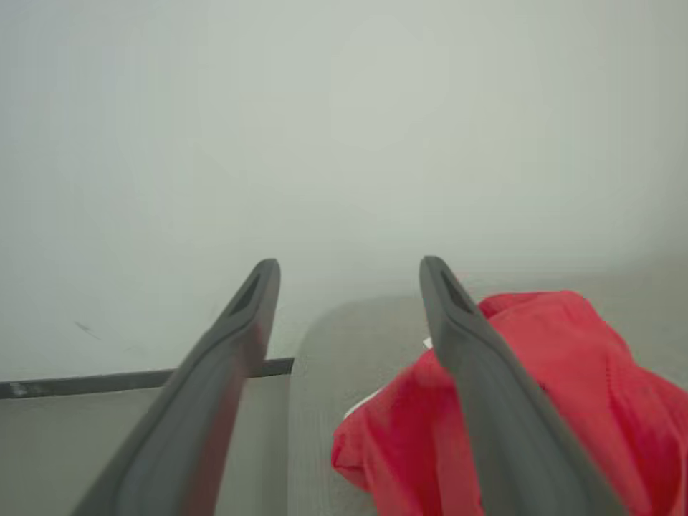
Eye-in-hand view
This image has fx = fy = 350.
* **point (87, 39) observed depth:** 21.0 inches
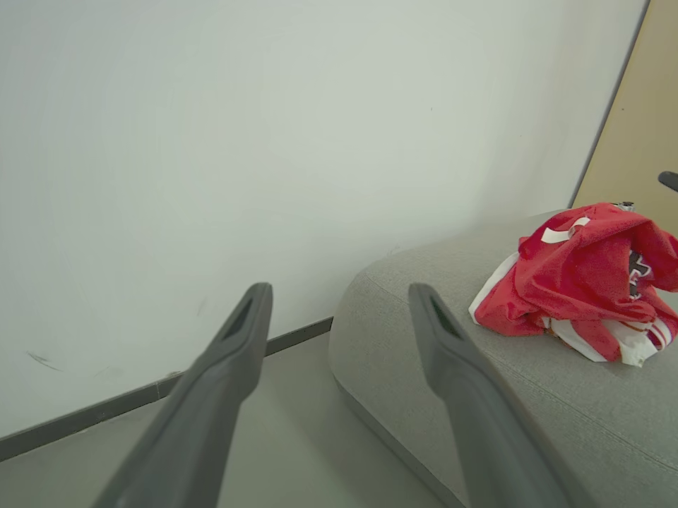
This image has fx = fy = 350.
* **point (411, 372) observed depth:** 20.1 inches
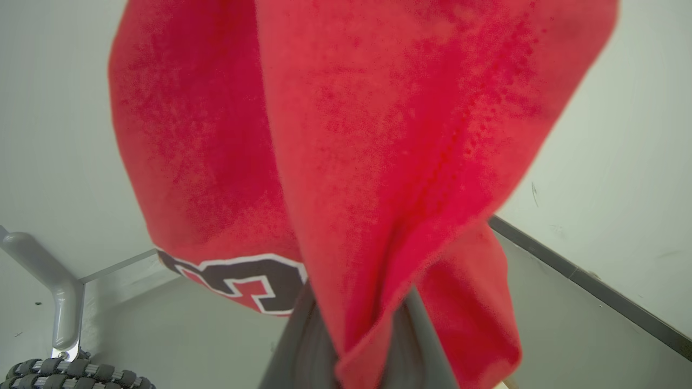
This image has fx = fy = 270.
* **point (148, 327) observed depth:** 24.1 inches
